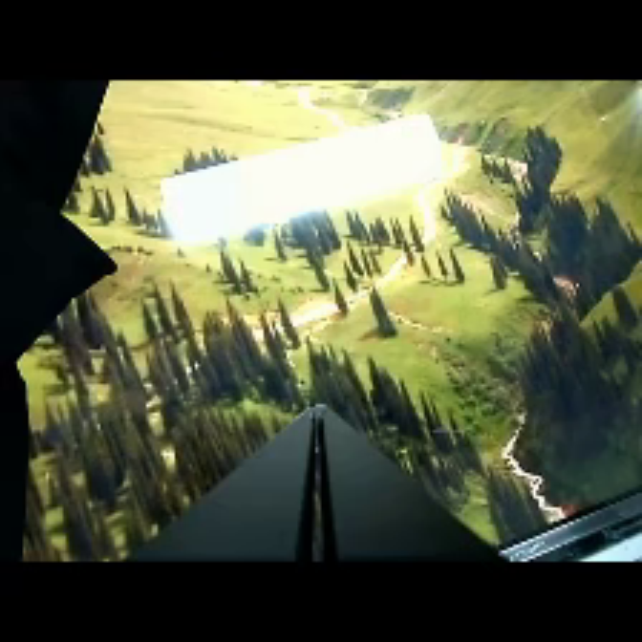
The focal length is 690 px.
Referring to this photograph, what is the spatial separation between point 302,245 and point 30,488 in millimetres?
262

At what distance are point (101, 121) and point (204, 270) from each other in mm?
140

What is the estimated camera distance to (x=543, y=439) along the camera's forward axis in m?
0.524

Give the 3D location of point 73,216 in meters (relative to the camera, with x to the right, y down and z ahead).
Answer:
(-0.167, -0.085, 0.506)

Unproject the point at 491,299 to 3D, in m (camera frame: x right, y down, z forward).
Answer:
(0.150, -0.025, 0.539)

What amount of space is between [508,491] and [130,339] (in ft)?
0.989

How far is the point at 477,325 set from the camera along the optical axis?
534 mm

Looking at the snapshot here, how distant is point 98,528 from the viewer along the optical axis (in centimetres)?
47.4

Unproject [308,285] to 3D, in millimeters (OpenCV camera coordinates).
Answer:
(6, -35, 524)

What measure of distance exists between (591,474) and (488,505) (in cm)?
8.6

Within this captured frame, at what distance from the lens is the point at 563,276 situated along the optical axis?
550 millimetres

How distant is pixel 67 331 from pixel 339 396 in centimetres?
20.3

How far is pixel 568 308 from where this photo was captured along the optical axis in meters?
0.546

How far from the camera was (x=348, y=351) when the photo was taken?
519 mm

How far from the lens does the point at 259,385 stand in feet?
1.659

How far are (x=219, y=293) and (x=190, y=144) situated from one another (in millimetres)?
120

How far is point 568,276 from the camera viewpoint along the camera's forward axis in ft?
1.806

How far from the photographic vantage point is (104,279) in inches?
19.84
